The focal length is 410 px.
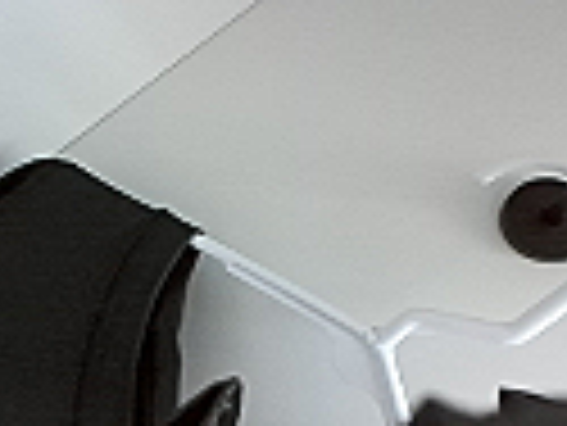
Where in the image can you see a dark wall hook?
(551, 215)

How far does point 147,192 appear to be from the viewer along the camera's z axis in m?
0.272

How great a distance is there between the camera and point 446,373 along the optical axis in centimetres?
21.2

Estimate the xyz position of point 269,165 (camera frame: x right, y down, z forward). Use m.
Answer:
(-0.008, -0.029, 0.253)

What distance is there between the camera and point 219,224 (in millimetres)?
248

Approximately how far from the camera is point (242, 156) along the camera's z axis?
0.259 metres

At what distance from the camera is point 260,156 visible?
0.840 feet

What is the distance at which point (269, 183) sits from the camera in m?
0.250

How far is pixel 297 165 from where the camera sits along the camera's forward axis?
0.814ft

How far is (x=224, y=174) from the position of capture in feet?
0.849
